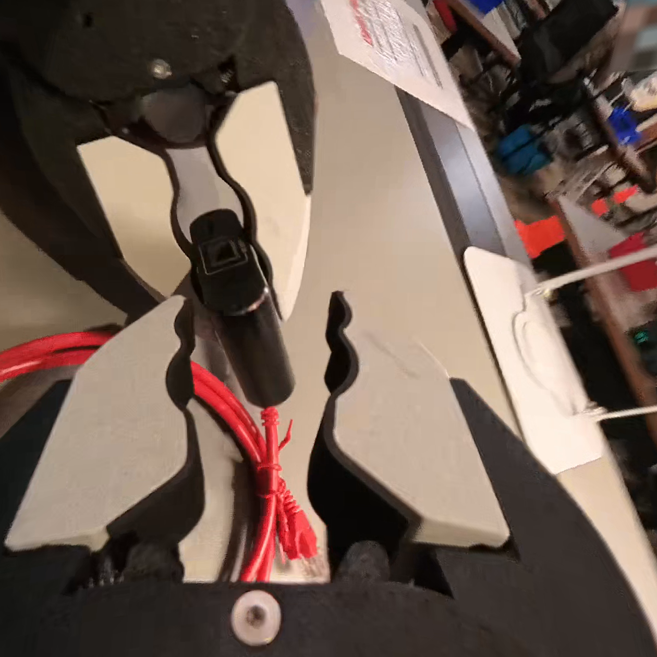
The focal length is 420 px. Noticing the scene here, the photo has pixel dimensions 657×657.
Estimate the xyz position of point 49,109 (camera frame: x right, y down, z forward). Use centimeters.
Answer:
(-9.0, -7.0, 12.1)

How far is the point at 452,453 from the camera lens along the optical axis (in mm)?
79

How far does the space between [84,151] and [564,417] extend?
1.578ft

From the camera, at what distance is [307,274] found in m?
0.280

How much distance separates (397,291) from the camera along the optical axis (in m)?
0.346

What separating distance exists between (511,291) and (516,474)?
453 mm

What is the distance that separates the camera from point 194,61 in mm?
127

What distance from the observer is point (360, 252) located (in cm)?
33.1

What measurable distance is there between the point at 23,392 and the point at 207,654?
0.141 metres

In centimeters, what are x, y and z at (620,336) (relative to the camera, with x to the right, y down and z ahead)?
(87.9, 2.0, 146.0)

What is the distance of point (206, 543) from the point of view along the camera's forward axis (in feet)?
0.566

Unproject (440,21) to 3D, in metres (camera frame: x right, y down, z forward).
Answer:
(0.938, -2.737, 3.915)

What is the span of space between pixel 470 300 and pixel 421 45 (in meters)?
0.425

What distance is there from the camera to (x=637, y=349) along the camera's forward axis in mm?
1502

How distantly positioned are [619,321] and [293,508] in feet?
5.196

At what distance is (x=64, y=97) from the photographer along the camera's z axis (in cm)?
12.1

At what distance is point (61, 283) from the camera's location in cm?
16.6
